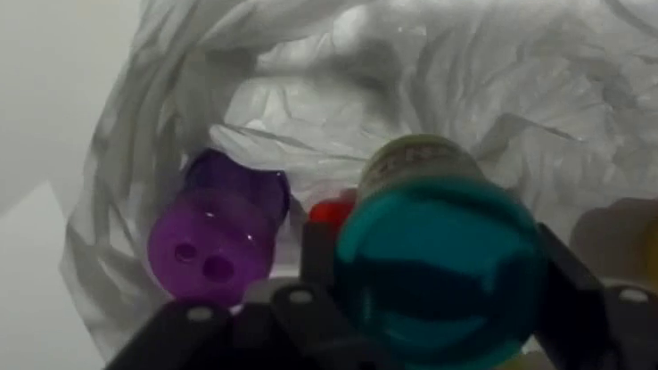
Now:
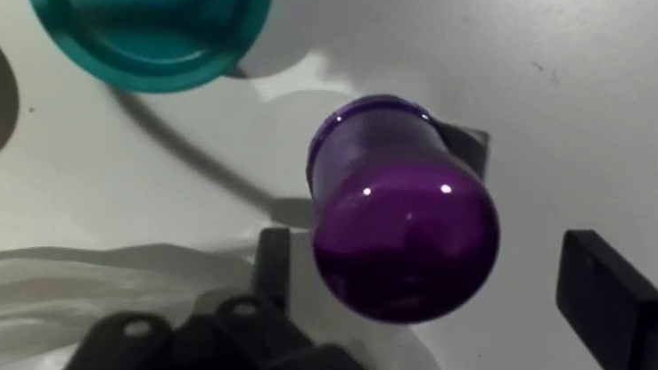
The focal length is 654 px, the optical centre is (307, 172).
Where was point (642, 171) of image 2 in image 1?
out of view
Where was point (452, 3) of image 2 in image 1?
out of view
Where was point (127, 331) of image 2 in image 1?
on the gripper
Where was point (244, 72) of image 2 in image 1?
out of view
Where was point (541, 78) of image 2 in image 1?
out of view
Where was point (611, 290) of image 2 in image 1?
on the gripper
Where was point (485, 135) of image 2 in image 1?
out of view
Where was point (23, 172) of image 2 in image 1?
out of view
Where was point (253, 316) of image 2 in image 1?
on the gripper
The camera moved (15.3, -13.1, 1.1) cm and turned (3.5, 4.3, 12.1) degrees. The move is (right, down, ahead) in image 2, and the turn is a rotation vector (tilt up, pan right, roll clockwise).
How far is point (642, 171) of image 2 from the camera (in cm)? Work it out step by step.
Match in image 1: out of view, so can't triangulate
Depth by eye ≈ 21.1 cm
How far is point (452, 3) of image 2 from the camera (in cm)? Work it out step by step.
Match in image 1: out of view, so can't triangulate
Depth by eye ≈ 19.0 cm
